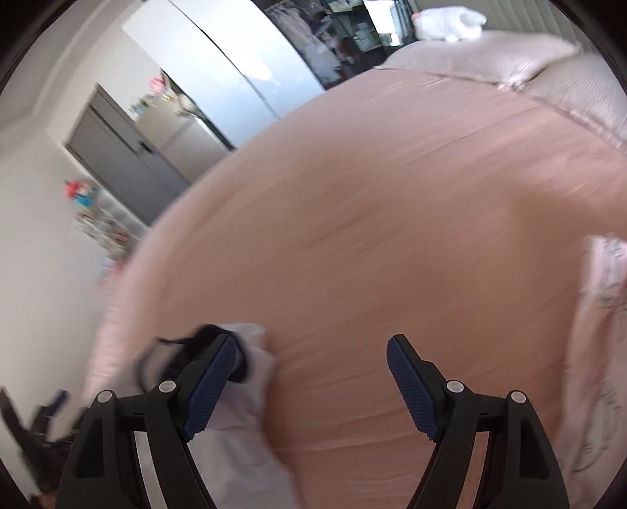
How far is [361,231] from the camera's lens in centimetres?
24.9

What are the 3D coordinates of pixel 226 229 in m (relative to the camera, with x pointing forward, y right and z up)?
(0.452, -0.172, 0.085)

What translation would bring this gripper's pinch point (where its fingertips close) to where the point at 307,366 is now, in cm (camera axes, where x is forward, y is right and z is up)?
(6.4, -0.6, -4.3)

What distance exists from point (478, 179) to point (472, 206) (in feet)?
0.148

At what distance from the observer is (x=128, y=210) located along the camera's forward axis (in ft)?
6.965

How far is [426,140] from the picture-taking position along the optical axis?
0.279 m

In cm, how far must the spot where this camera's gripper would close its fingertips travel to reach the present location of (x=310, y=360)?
7.5

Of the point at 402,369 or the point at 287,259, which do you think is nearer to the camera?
the point at 402,369

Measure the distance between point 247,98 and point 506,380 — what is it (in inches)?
71.27

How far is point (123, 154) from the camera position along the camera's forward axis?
1.657m

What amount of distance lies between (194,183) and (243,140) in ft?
1.882

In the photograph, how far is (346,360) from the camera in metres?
0.178

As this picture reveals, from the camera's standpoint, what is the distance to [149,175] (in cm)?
192.5

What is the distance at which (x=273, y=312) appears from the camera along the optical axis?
0.821ft

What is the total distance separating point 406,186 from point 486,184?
0.094 m

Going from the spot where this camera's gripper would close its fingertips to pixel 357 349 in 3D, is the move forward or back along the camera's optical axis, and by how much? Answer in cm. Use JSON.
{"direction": "forward", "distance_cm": 4.9}

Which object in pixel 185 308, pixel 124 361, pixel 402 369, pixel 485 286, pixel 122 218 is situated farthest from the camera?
pixel 122 218

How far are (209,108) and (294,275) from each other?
1679 millimetres

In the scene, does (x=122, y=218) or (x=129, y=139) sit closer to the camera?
(x=129, y=139)

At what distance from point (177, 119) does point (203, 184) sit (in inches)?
39.48

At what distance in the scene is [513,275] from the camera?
135mm

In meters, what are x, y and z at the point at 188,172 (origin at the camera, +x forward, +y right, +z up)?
(1.666, -1.023, 0.815)

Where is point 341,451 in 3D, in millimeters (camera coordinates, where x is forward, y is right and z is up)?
(135, 20, -127)

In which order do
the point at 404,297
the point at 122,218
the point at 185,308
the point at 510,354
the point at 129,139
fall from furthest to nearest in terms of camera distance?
1. the point at 122,218
2. the point at 129,139
3. the point at 185,308
4. the point at 404,297
5. the point at 510,354

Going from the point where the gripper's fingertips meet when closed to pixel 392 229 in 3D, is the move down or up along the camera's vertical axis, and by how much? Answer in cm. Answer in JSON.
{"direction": "up", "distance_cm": 7.9}

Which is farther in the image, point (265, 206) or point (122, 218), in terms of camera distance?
point (122, 218)

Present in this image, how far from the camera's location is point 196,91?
45.31 inches
